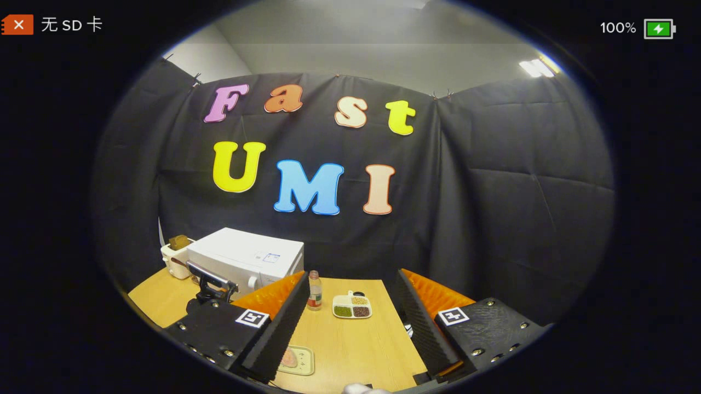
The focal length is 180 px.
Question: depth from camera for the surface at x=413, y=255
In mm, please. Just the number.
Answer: 943

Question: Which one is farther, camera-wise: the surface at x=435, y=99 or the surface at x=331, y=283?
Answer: surface at x=435, y=99

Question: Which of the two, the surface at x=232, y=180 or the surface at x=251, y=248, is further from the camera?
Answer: surface at x=232, y=180

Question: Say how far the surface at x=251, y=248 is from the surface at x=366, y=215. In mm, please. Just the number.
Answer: 593

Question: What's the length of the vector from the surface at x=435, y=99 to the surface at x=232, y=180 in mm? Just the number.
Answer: 1361

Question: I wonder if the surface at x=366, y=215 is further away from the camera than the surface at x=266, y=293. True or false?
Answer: true

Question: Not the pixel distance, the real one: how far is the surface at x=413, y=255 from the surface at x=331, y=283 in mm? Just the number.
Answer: 505

